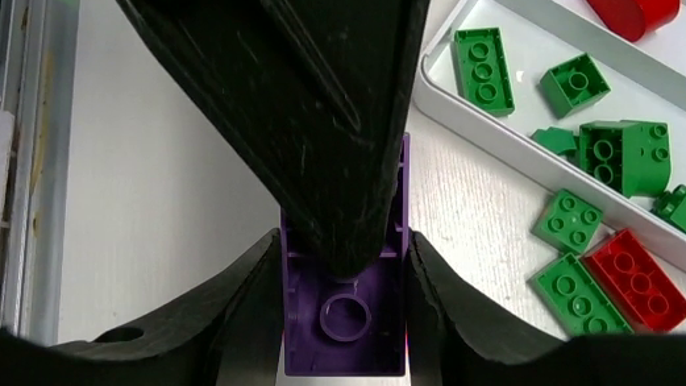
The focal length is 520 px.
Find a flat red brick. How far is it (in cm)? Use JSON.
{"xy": [639, 281], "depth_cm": 32.6}
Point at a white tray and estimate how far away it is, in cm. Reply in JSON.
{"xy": [475, 121], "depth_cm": 33.2}
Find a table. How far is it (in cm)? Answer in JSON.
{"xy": [144, 191], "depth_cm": 35.1}
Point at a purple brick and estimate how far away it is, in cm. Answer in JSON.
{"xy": [341, 339], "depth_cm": 12.8}
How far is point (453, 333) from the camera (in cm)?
7.7
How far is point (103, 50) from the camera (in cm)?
37.7
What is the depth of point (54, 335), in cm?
32.7
